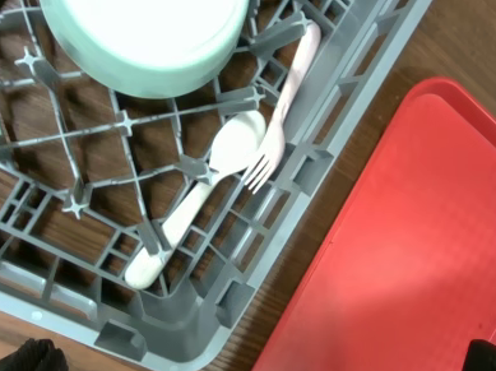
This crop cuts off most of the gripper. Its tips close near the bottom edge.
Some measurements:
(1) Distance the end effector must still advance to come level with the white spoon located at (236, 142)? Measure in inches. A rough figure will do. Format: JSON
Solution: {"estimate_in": 9}
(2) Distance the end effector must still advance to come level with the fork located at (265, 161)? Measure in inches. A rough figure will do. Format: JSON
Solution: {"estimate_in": 8}
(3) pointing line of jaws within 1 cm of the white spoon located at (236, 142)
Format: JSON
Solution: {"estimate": false}
